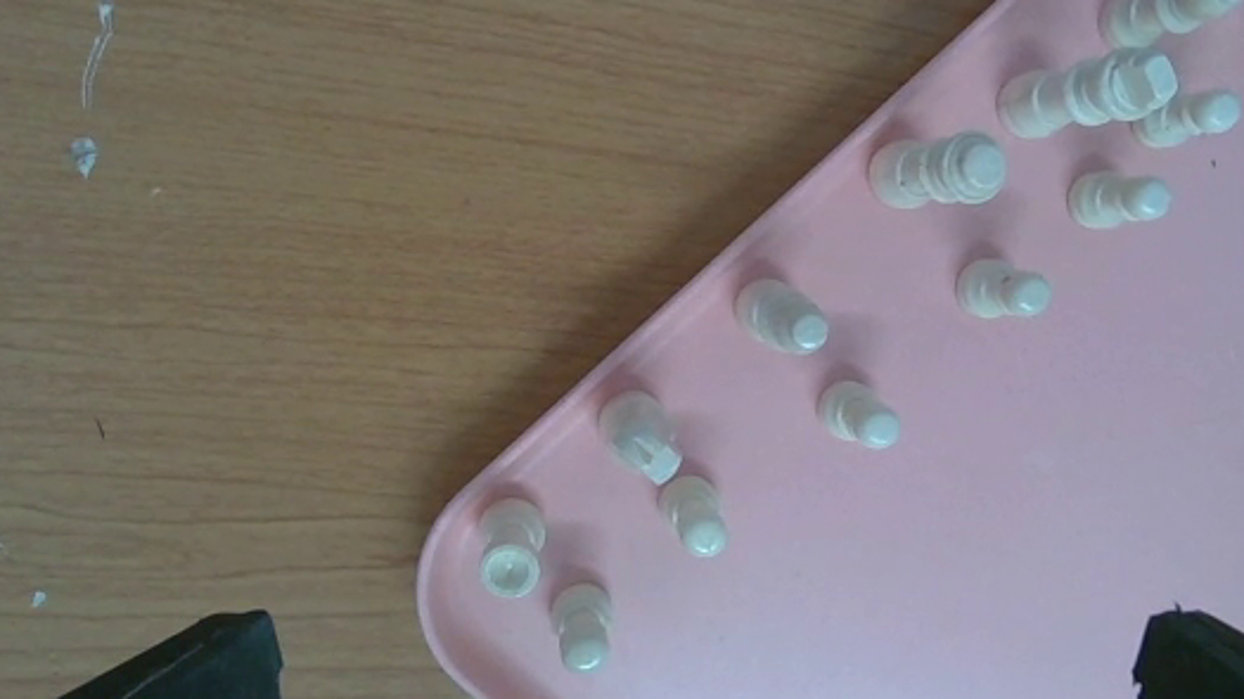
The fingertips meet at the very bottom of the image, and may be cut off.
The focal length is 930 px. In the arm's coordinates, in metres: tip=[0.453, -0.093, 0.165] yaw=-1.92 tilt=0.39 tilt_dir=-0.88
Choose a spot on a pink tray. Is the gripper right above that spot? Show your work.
Pink tray: at (1017, 638)
Spot straight below the gripper: (594, 425)
Offset right in the image ~ 0.124 m
Offset up in the image ~ -0.071 m
Image right, in the arm's axes = (cos(yaw), sin(yaw)) = (cos(-1.92), sin(-1.92)) = (-0.342, -0.940)
Image up, in the arm's axes = (-sin(yaw), cos(yaw)) = (0.940, -0.342)
Move = offset right * image right + offset up * image up = 0.124 * (-0.342, -0.940) + (-0.071) * (0.940, -0.342) = (-0.109, -0.092) m
Target = tip + move = (0.453, -0.093) + (-0.109, -0.092) = (0.344, -0.185) m
Length of the move = sqrt((-0.109)**2 + (-0.092)**2) = 0.143 m
Lined up (within 0.02 m)? 0.143 >= 0.02, so no
